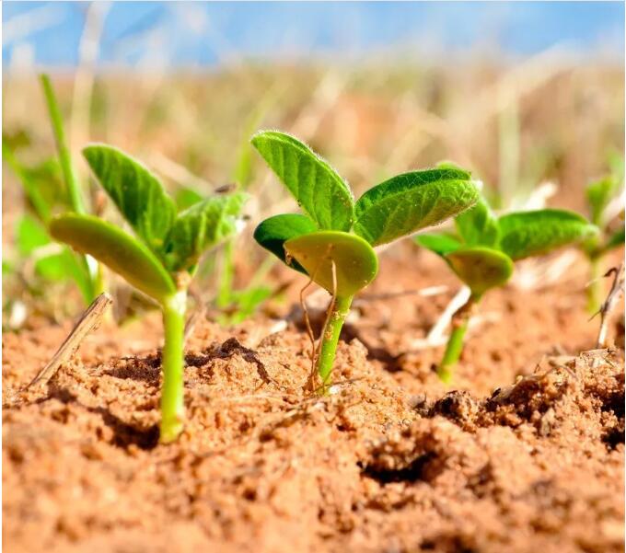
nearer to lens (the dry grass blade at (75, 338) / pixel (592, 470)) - Pixel (592, 470)
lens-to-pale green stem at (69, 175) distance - 30 cm
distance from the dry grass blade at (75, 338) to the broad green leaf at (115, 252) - 4 cm
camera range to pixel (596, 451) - 19 cm
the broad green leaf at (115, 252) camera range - 18 cm
